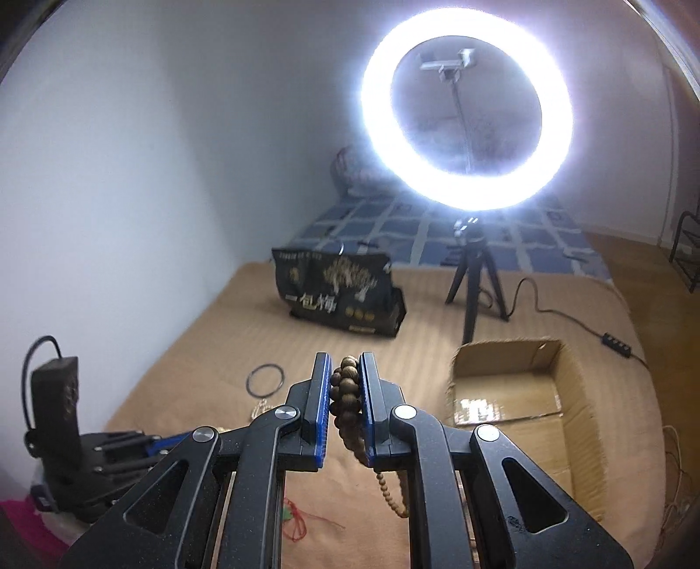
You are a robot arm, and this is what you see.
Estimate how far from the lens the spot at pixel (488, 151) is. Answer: 25.3 centimeters.
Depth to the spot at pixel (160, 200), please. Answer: 48.7 centimeters.
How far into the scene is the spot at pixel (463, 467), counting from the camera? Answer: 6.1 centimeters.
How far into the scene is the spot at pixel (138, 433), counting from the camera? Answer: 17.0 centimeters.
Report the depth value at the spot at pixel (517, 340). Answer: 29.5 centimeters.
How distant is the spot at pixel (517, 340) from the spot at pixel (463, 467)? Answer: 30.3 centimeters.
